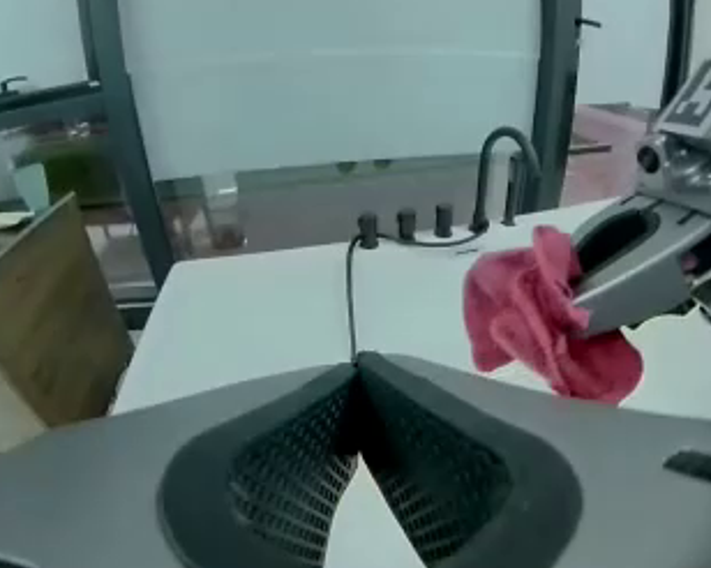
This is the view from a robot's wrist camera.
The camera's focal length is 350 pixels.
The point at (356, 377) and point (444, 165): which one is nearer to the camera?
the point at (356, 377)
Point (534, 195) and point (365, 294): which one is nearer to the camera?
point (365, 294)
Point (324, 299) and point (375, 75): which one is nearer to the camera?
point (324, 299)
